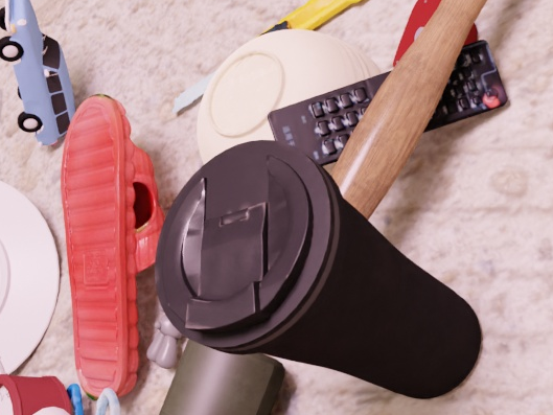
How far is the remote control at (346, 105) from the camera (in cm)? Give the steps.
Edges: (275, 140), (496, 65)
Physical size across the view ≈ 15.4 cm
Apparent size = sqrt((496 - 275)^2 + (140 - 65)^2) = 233 px
Focal length ≈ 960 px
Distance = focal length * physical size / apparent size = 960 * 15.4 / 233 = 63.5 cm
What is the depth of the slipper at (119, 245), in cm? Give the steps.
Edges: (100, 94), (123, 397)
Physical size across the view ≈ 24.6 cm
Apparent size = sqrt((123 - 100)^2 + (397 - 94)^2) = 304 px
Distance = focal length * physical size / apparent size = 960 * 24.6 / 304 = 77.7 cm
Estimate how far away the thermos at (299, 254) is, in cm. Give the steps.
Edges: (155, 253), (482, 332)
Physical size across the view ≈ 18.7 cm
Apparent size = sqrt((482 - 155)^2 + (332 - 253)^2) = 336 px
Distance = focal length * physical size / apparent size = 960 * 18.7 / 336 = 53.4 cm
